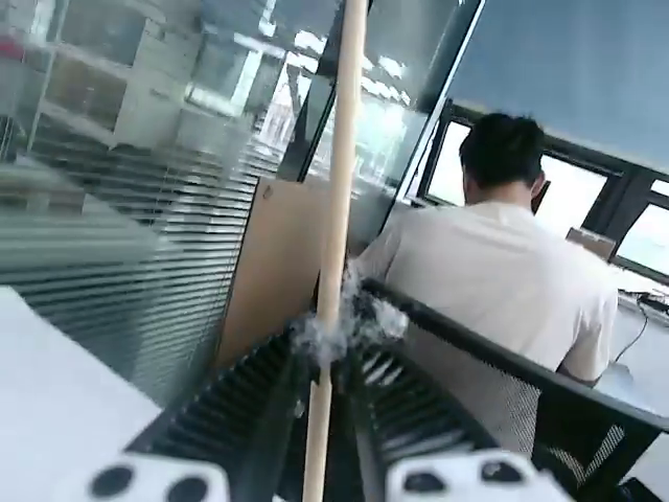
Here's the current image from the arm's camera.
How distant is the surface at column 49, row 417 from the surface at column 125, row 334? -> 61.4 centimeters
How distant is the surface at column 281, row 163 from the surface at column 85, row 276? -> 61.1 centimeters
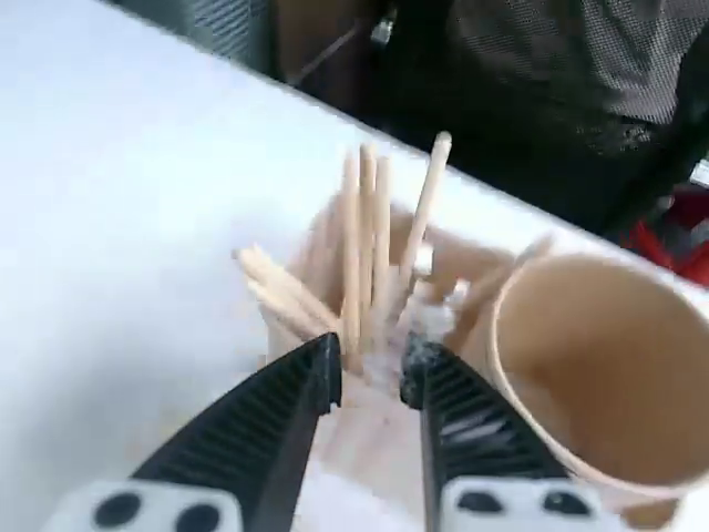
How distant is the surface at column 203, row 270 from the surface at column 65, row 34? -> 27.4 centimeters
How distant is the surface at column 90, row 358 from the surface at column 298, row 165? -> 20.7 centimeters
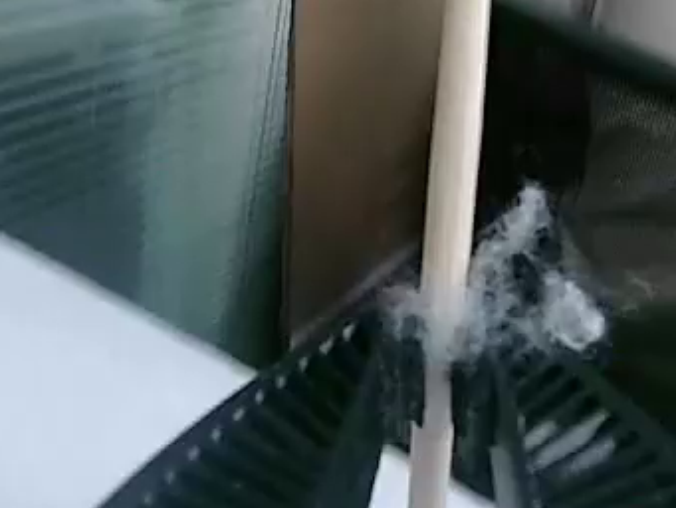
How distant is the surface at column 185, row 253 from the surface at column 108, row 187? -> 18.8 centimeters
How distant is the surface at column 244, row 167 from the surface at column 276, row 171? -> 7.1 centimeters
